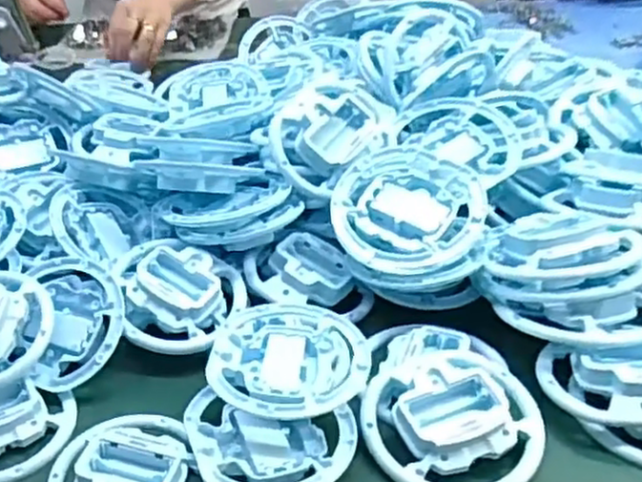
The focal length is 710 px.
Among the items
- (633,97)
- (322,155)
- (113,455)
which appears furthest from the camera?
(633,97)

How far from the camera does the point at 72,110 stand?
2.290 ft

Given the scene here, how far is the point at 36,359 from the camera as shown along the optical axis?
0.482 metres

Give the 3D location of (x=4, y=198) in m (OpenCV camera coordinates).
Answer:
(-0.270, -0.038, 0.579)

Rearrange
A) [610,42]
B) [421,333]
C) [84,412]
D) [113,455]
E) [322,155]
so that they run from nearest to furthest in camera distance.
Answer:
1. [113,455]
2. [84,412]
3. [421,333]
4. [322,155]
5. [610,42]

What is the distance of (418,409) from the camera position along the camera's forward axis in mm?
448

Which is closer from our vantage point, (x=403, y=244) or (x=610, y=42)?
(x=403, y=244)

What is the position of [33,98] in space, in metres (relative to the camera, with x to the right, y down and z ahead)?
(-0.286, -0.143, 0.686)

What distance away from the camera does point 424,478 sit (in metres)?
0.429

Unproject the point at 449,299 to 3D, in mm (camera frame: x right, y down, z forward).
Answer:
(94, 45, 563)

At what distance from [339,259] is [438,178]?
95 millimetres

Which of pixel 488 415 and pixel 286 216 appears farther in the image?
pixel 286 216

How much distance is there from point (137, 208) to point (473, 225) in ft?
0.913

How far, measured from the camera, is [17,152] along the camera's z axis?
66.2 centimetres

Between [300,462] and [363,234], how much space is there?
18.9 centimetres

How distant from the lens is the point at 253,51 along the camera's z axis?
84.5 cm

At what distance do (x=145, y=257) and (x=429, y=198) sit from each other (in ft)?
0.714

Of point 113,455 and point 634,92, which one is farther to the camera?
point 634,92

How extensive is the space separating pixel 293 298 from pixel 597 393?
211 millimetres

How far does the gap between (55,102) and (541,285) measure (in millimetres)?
477

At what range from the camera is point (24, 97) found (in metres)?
0.680

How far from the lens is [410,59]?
71.7 cm

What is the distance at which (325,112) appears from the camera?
0.591 metres
